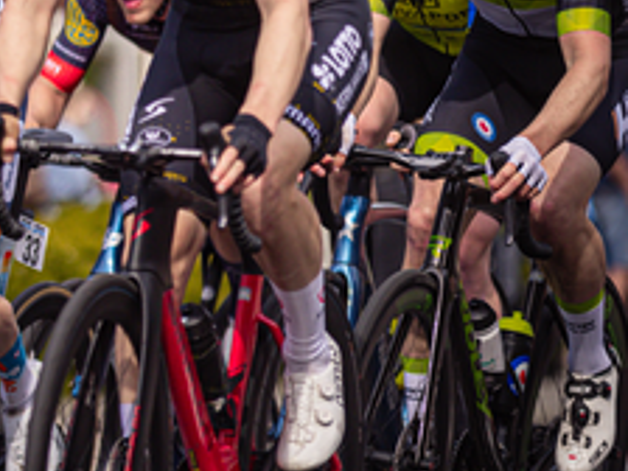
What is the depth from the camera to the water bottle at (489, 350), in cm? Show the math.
Opposite edges: (476, 298), (494, 391)
Physical span across the line of sight ~ 28.5 cm
Span in the image = sqrt((494 - 476)**2 + (391 - 298)**2) = 95 px
Focal length ~ 4650 px
Distance from the camera = focal length * physical span / span in the image = 4650 * 28.5 / 95 = 1395.0 cm
